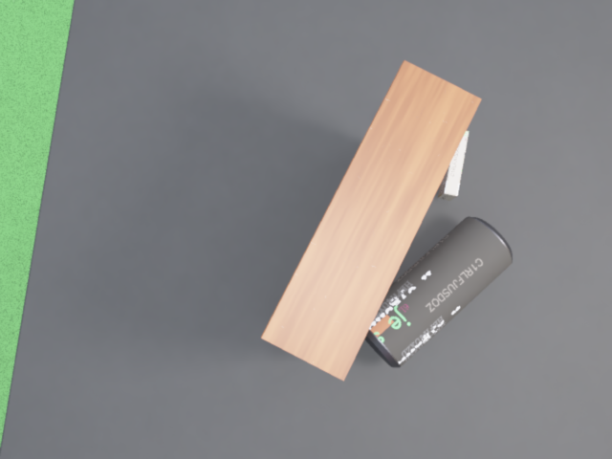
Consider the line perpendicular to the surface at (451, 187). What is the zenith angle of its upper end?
About 1°.
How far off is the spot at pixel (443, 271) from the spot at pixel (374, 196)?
About 6.0 inches.
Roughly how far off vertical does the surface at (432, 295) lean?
About 88°.
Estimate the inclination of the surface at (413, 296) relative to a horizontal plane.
About 23°.
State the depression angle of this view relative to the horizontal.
About 82°.
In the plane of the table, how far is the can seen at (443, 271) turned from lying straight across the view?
About 41°.
